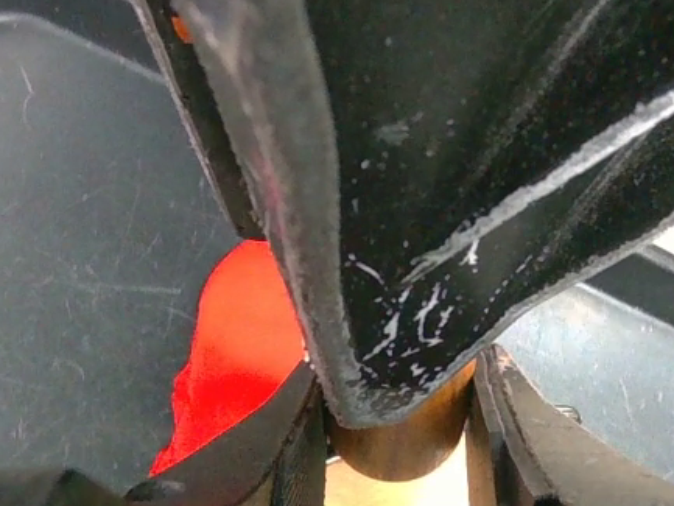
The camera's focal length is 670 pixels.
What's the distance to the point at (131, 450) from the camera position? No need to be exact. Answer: ~20 cm.
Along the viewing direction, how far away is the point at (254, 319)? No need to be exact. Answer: ~21 cm.
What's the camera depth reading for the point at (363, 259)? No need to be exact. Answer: ~6 cm.
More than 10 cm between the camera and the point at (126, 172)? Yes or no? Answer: Yes.
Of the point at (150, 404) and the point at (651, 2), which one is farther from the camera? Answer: The point at (150, 404).
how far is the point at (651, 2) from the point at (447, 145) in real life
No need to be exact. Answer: ~2 cm.
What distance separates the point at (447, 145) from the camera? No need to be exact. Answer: ~6 cm.
